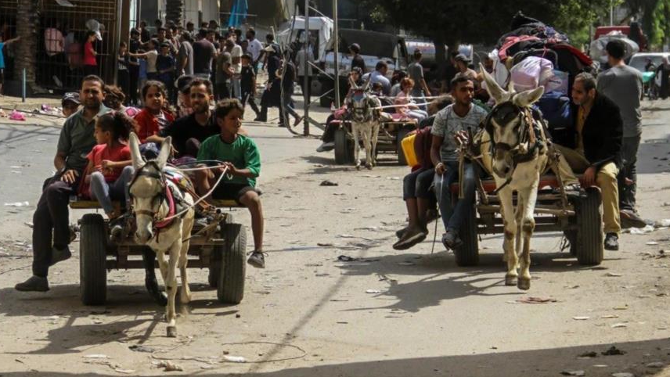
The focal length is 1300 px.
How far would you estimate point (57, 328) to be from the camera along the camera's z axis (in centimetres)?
969

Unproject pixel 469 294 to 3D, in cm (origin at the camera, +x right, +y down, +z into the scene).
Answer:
(113, 89, 1097)

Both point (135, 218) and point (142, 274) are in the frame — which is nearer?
point (135, 218)

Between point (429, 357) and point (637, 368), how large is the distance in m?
1.37

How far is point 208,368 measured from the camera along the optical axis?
27.5 feet

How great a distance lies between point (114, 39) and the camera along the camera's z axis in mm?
31107

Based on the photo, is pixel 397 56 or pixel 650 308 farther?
pixel 397 56

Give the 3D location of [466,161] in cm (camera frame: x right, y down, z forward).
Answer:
(120, -25, 1187)

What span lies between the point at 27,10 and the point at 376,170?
11.8 meters

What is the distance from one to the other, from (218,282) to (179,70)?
2104cm

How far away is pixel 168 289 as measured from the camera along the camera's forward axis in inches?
376

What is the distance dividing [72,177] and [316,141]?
56.7 ft

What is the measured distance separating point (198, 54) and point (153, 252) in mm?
21564

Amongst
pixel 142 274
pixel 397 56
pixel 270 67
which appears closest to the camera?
pixel 142 274

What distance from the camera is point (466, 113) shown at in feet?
40.1

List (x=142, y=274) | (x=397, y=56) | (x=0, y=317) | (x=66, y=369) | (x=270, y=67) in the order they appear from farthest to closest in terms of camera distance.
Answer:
(x=397, y=56) > (x=270, y=67) > (x=142, y=274) > (x=0, y=317) > (x=66, y=369)

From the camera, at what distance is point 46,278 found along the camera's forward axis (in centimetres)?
1091

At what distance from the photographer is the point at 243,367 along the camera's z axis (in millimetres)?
8440

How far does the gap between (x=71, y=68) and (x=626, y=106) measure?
62.7 feet

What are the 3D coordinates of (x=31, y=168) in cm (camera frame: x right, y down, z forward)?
(-452, -30, 1941)

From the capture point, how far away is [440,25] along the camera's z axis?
47.3m

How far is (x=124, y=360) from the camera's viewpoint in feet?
28.3

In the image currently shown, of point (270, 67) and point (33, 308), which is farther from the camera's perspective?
point (270, 67)
